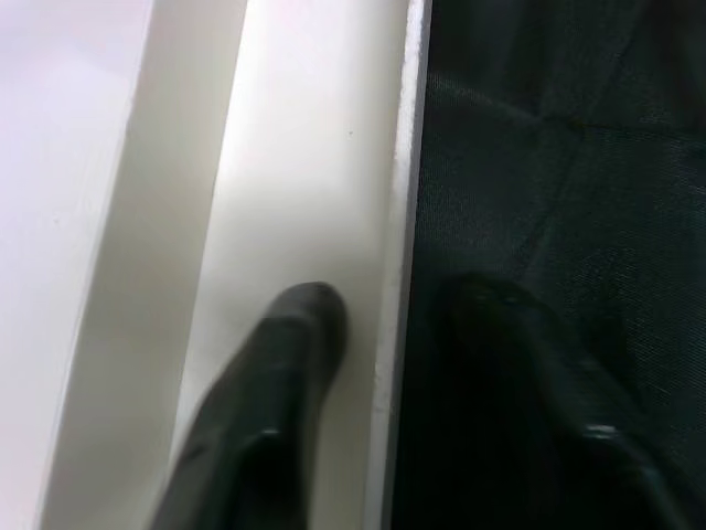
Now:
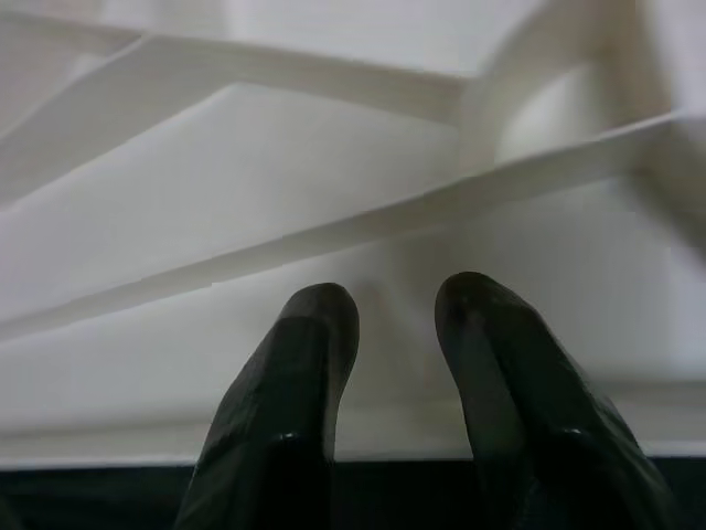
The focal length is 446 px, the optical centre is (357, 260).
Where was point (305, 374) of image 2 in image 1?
on the gripper
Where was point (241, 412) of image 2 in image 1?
on the gripper
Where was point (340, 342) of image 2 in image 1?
on the gripper
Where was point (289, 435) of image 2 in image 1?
on the gripper
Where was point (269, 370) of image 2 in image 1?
on the gripper
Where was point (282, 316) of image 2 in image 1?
on the gripper
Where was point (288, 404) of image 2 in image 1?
on the gripper
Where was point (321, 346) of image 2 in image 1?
on the gripper
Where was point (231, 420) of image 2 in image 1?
on the gripper
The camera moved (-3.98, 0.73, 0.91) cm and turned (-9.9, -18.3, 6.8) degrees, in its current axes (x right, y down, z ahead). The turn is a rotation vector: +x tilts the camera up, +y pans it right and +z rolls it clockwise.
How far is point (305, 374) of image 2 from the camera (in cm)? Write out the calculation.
Same point in image 1: it moves with the camera, so can't triangulate
Depth by eye ≈ 6.5 cm
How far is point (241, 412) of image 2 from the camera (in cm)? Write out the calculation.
Same point in image 1: it moves with the camera, so can't triangulate
Depth by eye ≈ 6.2 cm
